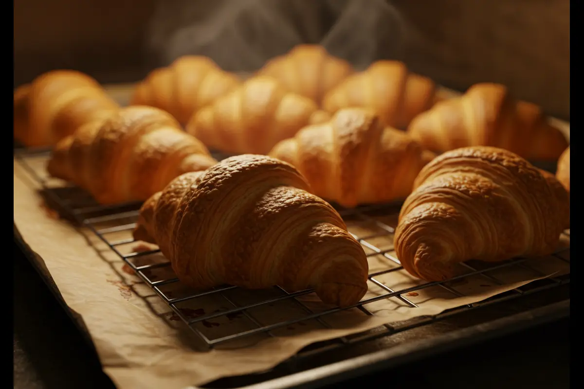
the croissant at (254, 231) depth estimate: 0.556 metres.
distance the surface at (72, 197) to the croissant at (254, 231): 0.225 metres.
which farther the surface at (72, 197) vs the surface at (426, 324): The surface at (72, 197).
the surface at (444, 117) → the surface at (426, 324) length: 0.285 metres.
range to the surface at (444, 117): 0.795 metres.
lens-to-surface at (253, 179) distance: 0.571 metres.
